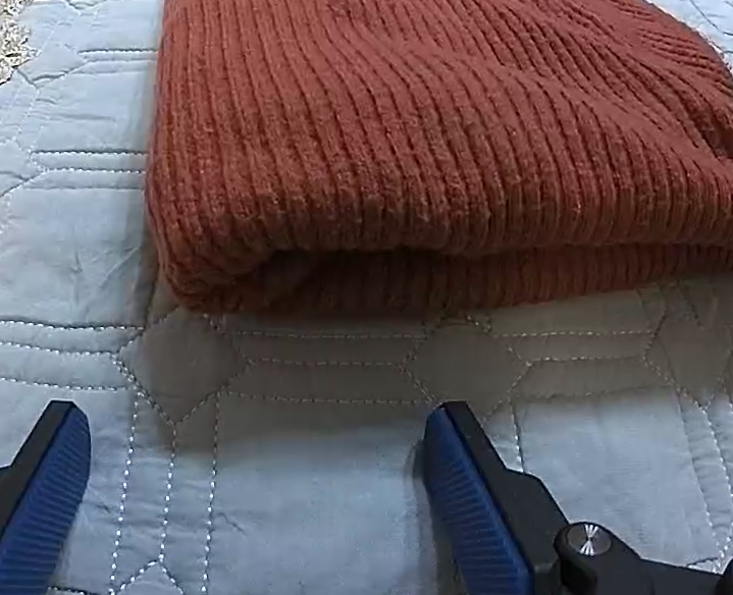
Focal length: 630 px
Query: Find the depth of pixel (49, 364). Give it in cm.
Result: Looks like 12.4 cm.
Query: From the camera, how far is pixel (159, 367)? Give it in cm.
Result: Looks like 12.8 cm.
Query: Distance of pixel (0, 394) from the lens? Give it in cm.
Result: It's 11.7 cm away.
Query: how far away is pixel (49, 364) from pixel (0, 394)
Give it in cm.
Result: About 1.3 cm apart.
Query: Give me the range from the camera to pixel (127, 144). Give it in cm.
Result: Around 17.1 cm.
